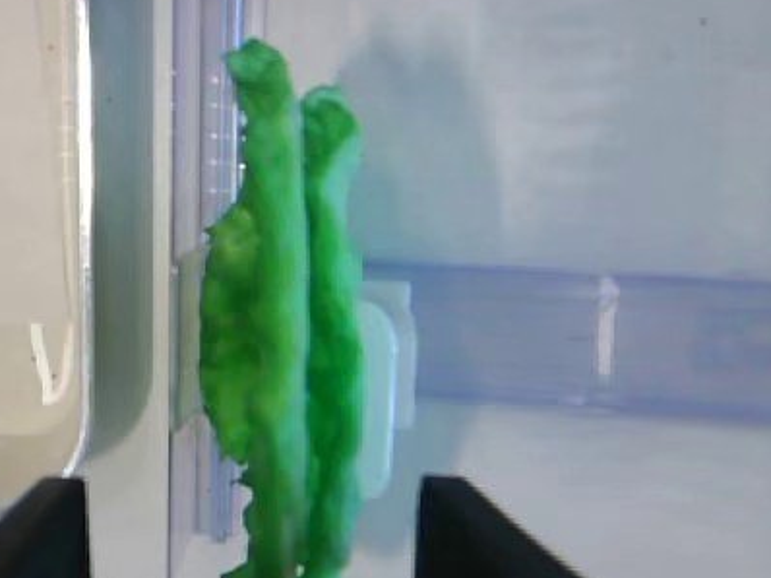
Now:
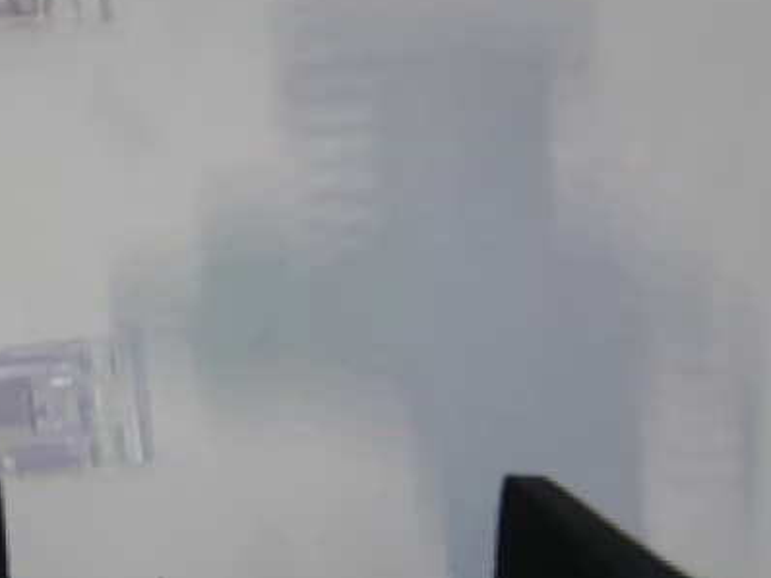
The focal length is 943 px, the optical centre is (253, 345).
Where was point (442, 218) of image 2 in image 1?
out of view
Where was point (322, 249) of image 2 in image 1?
out of view
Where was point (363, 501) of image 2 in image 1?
out of view
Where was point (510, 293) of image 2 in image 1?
out of view
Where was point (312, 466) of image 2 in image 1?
out of view
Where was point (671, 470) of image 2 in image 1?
out of view
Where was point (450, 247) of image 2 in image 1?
out of view
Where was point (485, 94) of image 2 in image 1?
out of view
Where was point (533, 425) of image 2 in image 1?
out of view
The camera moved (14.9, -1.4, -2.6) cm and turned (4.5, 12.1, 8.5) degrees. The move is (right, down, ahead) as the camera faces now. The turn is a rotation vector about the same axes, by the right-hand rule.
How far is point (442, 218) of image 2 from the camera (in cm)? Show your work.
Match in image 1: out of view, so can't triangulate
Estimated depth ≈ 26.6 cm
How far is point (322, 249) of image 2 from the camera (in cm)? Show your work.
Match in image 1: out of view, so can't triangulate
Estimated depth ≈ 26.5 cm
